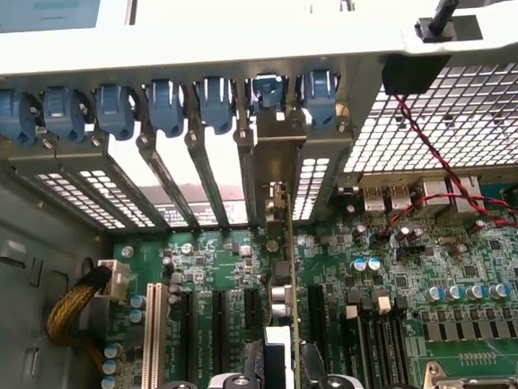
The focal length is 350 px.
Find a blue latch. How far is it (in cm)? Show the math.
Position in the image: (12, 117)
Edge pixels: (13, 91), (13, 142)
Size in pixels = 142 - 91 = 51 px
Actual size ≈ 2.0 cm
Depth = focal length * actual size / size in pixels = 350 * 2.0 / 51 = 13.7 cm
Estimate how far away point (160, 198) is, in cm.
19.5
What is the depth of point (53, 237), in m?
0.188
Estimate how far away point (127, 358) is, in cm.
21.9
